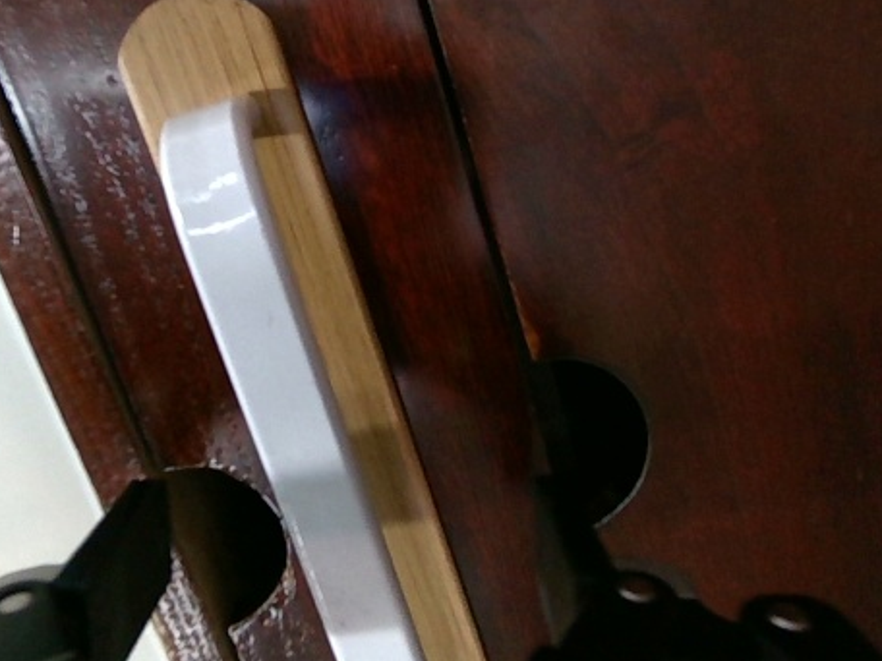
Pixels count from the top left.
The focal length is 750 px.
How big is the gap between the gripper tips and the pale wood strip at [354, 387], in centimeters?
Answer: ~2.5cm
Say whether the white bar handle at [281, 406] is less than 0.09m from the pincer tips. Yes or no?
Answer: yes
